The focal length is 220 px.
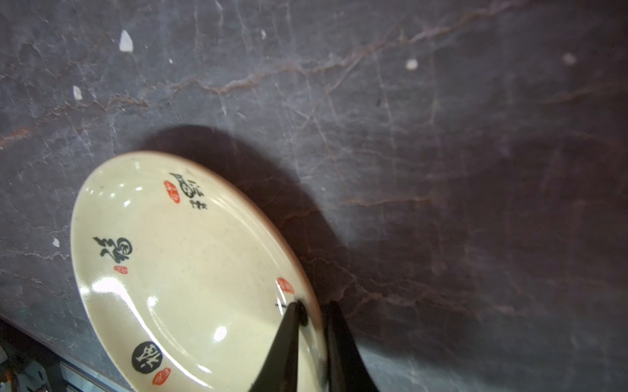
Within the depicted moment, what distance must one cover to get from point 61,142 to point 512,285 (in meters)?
0.236

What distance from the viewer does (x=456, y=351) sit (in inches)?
3.34

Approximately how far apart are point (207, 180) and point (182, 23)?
0.062m

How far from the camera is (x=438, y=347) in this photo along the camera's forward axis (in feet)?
0.286

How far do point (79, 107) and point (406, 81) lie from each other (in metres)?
0.168

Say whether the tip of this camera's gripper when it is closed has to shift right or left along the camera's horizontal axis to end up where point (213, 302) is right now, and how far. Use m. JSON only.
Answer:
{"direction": "left", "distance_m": 0.049}

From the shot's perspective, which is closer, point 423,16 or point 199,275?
point 423,16

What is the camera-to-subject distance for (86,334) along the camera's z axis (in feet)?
0.597

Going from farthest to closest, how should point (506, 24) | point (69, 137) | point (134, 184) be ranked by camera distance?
point (69, 137)
point (134, 184)
point (506, 24)

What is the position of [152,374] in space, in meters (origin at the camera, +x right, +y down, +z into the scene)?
(-0.096, 0.105, 0.134)

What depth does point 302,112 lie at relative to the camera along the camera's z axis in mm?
83

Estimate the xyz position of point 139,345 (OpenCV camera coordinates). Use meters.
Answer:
(-0.105, 0.090, 0.136)

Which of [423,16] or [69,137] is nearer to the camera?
[423,16]

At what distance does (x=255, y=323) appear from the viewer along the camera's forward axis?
0.109 metres

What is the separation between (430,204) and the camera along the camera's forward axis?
7.6cm

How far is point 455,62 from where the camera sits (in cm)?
6.5

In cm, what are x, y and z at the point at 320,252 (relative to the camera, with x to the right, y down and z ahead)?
(0.4, 2.5, 9.4)

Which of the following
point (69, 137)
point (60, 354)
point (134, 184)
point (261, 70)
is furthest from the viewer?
point (60, 354)

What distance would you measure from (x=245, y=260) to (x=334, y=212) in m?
0.046

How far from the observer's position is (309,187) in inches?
3.50

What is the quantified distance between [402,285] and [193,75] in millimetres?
119

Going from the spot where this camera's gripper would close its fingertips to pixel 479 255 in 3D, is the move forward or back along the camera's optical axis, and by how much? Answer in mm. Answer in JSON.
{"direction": "back", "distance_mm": 19}

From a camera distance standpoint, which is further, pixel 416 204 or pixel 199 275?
pixel 199 275

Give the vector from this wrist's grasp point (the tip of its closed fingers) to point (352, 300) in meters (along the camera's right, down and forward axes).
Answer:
(0.019, -0.006, 0.000)

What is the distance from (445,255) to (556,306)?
0.114 ft

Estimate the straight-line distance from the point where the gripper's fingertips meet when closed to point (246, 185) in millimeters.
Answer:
59

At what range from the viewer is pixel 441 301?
0.271 feet
